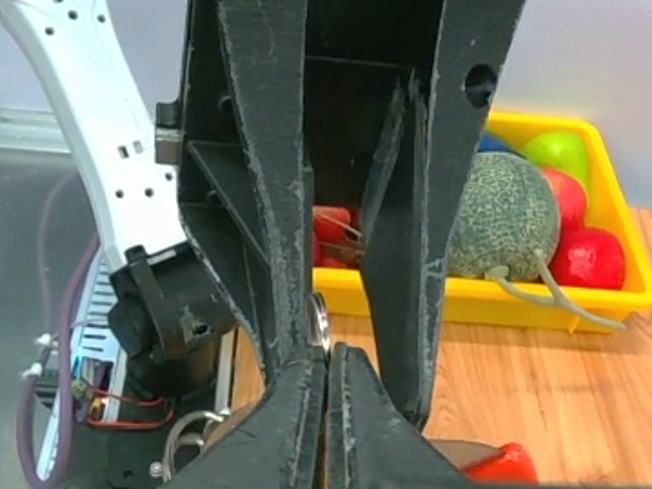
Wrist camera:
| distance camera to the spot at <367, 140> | 21.0 cm |
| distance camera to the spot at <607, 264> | 66.3 cm |
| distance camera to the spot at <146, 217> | 49.6 cm |
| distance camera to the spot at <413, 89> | 18.3 cm |
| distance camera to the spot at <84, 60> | 49.1 cm |
